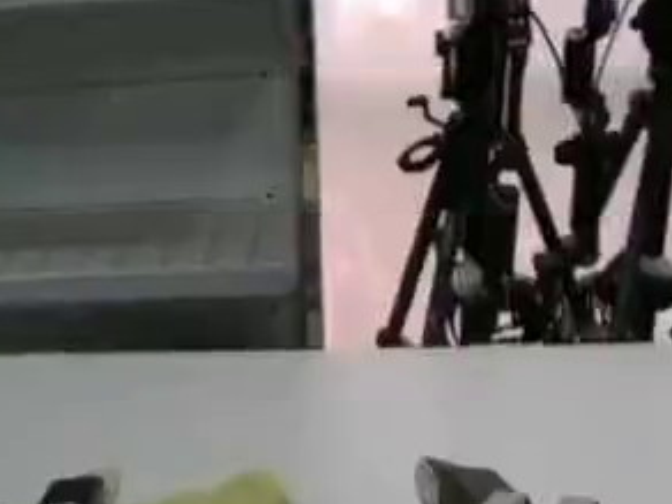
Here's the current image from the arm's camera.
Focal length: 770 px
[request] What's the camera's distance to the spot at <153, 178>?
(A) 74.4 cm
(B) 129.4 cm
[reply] B
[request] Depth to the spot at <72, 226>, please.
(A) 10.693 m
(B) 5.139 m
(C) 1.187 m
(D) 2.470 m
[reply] C
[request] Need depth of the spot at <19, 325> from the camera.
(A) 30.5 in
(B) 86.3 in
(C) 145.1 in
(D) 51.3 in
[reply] D
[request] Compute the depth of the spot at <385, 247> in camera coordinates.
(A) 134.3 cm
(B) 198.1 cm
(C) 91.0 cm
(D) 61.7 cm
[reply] A
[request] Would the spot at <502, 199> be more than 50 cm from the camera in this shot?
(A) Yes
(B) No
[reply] A
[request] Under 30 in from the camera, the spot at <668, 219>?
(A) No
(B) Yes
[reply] A
